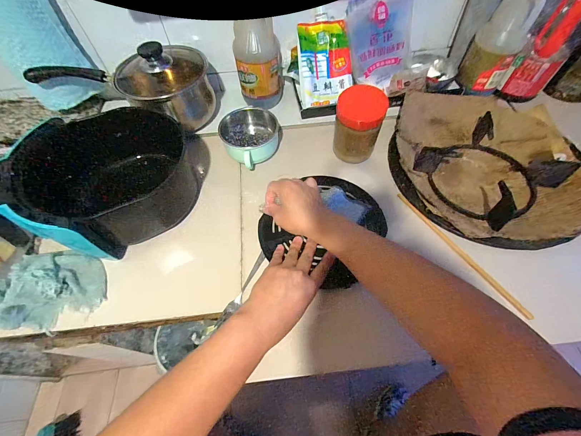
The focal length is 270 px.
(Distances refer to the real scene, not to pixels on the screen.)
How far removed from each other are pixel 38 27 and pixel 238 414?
1031 mm

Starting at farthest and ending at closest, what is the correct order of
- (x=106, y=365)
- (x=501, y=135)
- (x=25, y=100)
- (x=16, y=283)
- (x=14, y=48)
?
(x=106, y=365) → (x=25, y=100) → (x=501, y=135) → (x=14, y=48) → (x=16, y=283)

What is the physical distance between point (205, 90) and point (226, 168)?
0.160m

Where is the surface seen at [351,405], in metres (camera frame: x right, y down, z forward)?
(0.186, 0.569, 0.815)

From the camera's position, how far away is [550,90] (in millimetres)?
581

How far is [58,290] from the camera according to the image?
390 millimetres

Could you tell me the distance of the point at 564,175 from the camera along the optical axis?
453mm

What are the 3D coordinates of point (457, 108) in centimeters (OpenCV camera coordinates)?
(33.8, -22.1, 54.1)

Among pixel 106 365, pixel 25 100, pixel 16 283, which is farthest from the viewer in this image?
pixel 106 365

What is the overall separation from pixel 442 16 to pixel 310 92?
1.045 ft

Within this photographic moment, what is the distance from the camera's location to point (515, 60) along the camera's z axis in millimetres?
523

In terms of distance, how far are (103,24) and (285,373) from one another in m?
0.719

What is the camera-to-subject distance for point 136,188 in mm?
459

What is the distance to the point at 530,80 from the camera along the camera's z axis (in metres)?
0.543

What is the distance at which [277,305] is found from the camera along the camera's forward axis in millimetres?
308

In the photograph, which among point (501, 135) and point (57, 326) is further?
point (501, 135)

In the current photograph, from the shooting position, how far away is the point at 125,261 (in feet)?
1.393

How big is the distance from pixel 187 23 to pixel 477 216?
663 mm

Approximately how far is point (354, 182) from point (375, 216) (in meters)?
0.077

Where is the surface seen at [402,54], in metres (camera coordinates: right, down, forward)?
(0.217, -0.317, 0.520)

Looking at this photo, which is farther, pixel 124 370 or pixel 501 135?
pixel 124 370

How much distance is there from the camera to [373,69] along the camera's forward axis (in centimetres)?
53.2

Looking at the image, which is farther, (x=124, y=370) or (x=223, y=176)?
(x=124, y=370)
